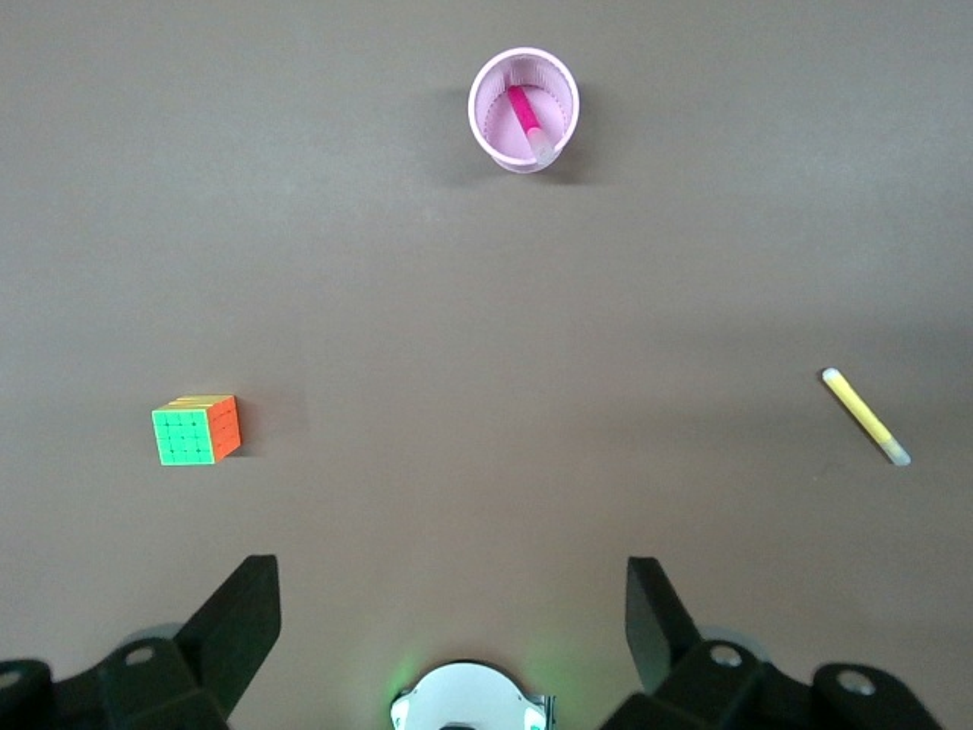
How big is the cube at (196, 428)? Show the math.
Real span ≈ 7.7 cm
Edges: (192, 395), (201, 465)
Span in pixels = √((201 - 192)² + (465 - 395)²) = 71 px
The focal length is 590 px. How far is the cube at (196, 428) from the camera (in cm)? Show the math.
Depth = focal length · real span / span in pixels = 590 · 7.7 / 71 = 64.0 cm
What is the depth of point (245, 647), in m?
0.13
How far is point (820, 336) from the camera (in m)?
0.59
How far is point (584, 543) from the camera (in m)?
0.66
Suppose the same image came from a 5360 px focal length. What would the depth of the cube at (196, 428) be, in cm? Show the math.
Depth = focal length · real span / span in pixels = 5360 · 7.7 / 71 = 581.3 cm
